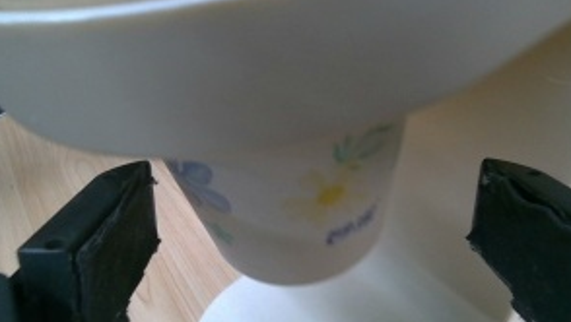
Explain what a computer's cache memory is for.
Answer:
It keeps frequently used data close to the processor so that it can be accessed faster.
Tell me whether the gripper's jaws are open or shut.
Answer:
The jaws are open, with a wide gap between them.
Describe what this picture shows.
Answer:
A close-up of a white, flower-patterned, cup-like object between two dark gripper jaws, with a large white rounded shape above it and a wood-grain surface to the left.
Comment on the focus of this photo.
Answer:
Soft and somewhat blurry.
Estimate the distance between the camera and the paper cup seen at (294, 200).
Answer:
8.3 cm
